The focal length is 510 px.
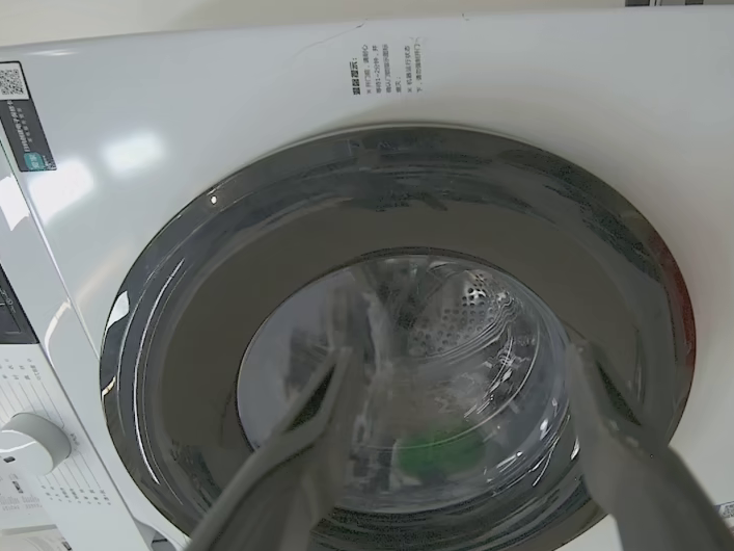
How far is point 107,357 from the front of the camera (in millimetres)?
402

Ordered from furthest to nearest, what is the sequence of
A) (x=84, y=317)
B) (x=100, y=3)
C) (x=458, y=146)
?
(x=100, y=3) → (x=84, y=317) → (x=458, y=146)

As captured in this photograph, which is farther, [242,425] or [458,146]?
[242,425]

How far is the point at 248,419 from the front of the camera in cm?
46.2

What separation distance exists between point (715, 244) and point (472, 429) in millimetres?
290

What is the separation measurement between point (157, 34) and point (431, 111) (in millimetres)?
180

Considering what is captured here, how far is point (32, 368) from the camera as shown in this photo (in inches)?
18.16

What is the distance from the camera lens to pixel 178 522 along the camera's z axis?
18.89 inches

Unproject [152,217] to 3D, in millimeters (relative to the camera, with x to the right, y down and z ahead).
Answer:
(-151, -41, 394)

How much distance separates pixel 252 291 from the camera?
380 millimetres

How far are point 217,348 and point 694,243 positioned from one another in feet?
1.274

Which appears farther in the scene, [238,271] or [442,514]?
[442,514]

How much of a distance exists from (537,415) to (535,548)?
0.503 ft

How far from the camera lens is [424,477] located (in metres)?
0.524

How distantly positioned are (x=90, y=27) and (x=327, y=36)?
1.481 feet

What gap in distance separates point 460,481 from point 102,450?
1.100ft

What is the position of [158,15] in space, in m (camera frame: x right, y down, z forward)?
(-0.240, -0.302, 0.629)

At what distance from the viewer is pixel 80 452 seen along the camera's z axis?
1.641 ft

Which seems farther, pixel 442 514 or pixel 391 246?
pixel 442 514

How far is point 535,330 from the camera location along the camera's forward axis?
0.441 metres

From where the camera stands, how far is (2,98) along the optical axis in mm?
362

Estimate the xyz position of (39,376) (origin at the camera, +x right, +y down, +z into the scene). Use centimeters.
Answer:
(-26.7, 8.4, 46.4)

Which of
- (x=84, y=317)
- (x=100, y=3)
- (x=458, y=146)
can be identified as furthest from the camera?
(x=100, y=3)
